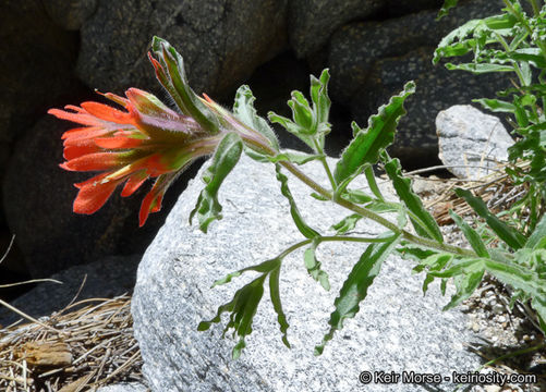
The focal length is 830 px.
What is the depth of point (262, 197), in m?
0.482
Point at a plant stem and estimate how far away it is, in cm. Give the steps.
Location: (375, 216)
Opposite edges: (281, 163), (475, 255)
Apparent size = sqrt((475 - 281)^2 + (255 - 163)^2) = 215 px
True size ≈ 7.8 cm
Depth = focal length * true size / apparent size = 830 * 7.8 / 215 = 30.1 cm
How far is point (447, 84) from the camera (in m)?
0.622
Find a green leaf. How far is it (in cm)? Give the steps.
Location: (358, 285)
Opposite edges: (315, 354), (390, 233)
Apparent size = sqrt((390 - 315)^2 + (354 - 233)^2) = 142 px
True size ≈ 5.3 cm
Depth = focal length * true size / apparent size = 830 * 5.3 / 142 = 31.0 cm
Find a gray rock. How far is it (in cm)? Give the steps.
Location: (471, 142)
Opposite edges: (438, 113), (498, 163)
Apparent size = sqrt((498 - 438)^2 + (163 - 113)^2) = 78 px
True size ≈ 5.1 cm
Depth = focal length * true size / apparent size = 830 * 5.1 / 78 = 54.3 cm
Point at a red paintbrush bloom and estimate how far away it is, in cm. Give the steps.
Location: (146, 137)
Opposite edges: (63, 168), (220, 107)
Apparent size = sqrt((220 - 63)^2 + (168 - 107)^2) = 168 px
True size ≈ 5.6 cm
Depth = focal length * true size / apparent size = 830 * 5.6 / 168 = 27.7 cm
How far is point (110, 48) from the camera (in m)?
0.632
